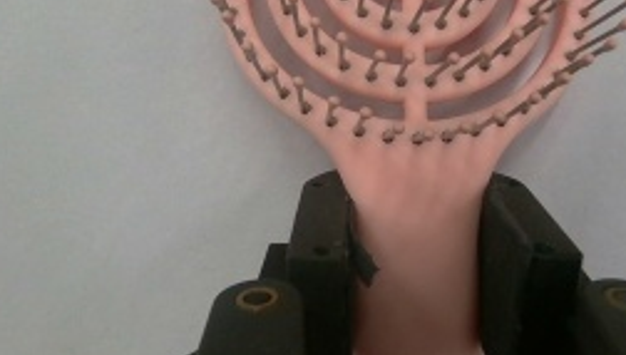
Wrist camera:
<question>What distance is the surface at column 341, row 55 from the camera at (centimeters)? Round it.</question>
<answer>It's roughly 9 cm from the lens.</answer>
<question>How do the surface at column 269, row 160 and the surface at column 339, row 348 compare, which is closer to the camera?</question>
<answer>I'd say the surface at column 339, row 348.</answer>
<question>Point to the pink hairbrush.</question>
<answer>column 413, row 48</answer>
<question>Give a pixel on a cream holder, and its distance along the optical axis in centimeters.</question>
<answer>This photo doesn't show any cream holder.</answer>
